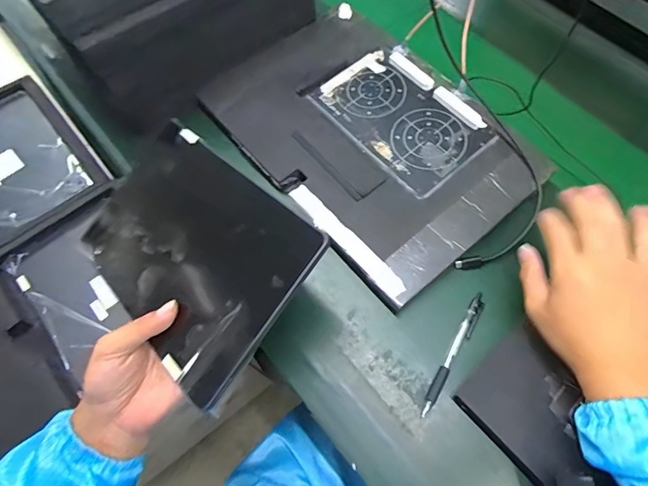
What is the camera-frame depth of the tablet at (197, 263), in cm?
37.0
